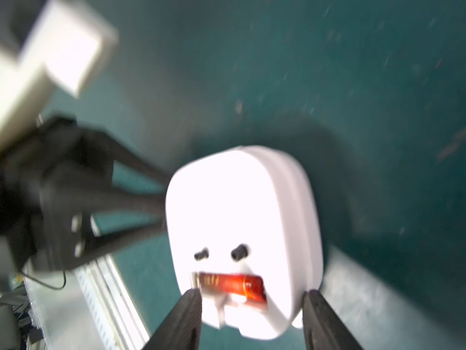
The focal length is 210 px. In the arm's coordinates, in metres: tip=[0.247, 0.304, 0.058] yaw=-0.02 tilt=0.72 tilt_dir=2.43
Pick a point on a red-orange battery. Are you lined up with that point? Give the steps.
Red-orange battery: at (245, 285)
Spot straight below the gripper: (269, 290)
Offset right in the image ≈ -0.015 m
Offset up in the image ≈ 0.000 m
Image right, in the arm's axes = (cos(yaw), sin(yaw)) = (cos(-0.02), sin(-0.02)) = (1.000, -0.020)
Image up, in the arm's axes = (-sin(yaw), cos(yaw)) = (0.020, 1.000)
Move = offset right × image right + offset up × image up = -0.015 × (1.000, -0.020) + 0.000 × (0.020, 1.000) = (-0.015, 0.000) m
New position = tip + move = (0.247, 0.304) + (-0.015, 0.000) = (0.232, 0.304) m
Length of the move = √((-0.015)² + 0.000²) = 0.015 m
Lined up (within 0.02 m)? 0.015 < 0.02, so yes
